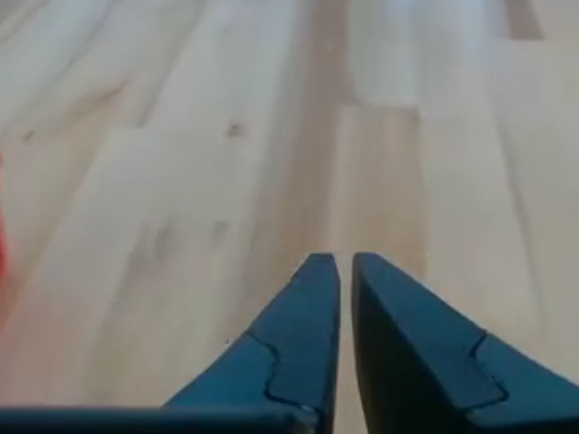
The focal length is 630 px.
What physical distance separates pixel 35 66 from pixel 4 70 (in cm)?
2.1

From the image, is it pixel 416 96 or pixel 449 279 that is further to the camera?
pixel 416 96

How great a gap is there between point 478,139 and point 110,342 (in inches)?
8.37

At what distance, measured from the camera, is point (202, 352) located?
25.0 cm

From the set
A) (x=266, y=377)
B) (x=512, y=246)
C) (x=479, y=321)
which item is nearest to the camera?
(x=266, y=377)

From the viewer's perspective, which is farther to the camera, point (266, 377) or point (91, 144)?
point (91, 144)

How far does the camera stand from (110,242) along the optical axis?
295mm

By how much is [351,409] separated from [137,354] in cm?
8.6

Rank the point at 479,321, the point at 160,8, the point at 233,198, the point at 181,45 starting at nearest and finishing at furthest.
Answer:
the point at 479,321
the point at 233,198
the point at 181,45
the point at 160,8

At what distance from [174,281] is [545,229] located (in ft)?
0.56

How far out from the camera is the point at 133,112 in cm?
37.1

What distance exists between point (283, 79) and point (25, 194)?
165 millimetres

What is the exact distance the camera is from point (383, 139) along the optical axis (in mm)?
339

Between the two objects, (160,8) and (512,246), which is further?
(160,8)

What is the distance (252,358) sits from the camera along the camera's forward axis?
6.8cm

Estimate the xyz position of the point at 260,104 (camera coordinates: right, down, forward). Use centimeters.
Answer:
(-1.7, -6.7, 36.8)

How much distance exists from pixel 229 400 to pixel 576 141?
1.042ft

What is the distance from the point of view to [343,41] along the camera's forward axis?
416 mm

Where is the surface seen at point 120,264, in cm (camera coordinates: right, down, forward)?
(-7.7, 2.1, 28.6)

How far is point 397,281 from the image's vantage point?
3.65 inches

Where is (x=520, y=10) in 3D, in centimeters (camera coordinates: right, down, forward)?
(16.5, -14.8, 43.4)

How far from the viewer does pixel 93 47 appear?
0.43 m

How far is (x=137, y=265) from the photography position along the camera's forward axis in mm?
284
